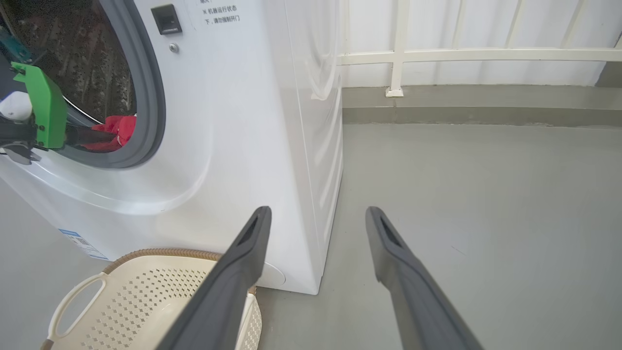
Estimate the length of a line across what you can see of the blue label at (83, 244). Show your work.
Actual span ≈ 10.9 cm
Edges: (64, 229), (101, 259)
Span in the image = sqrt((101 - 64)^2 + (259 - 229)^2) = 48 px
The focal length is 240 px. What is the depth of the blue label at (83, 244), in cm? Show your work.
Distance = focal length * actual span / span in the image = 240 * 10.9 / 48 = 54.5 cm
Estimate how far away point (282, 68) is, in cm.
21.0
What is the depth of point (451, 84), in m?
1.072
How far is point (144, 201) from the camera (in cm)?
38.5
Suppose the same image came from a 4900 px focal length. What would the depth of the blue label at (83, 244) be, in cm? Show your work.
Distance = focal length * actual span / span in the image = 4900 * 10.9 / 48 = 1112.7 cm
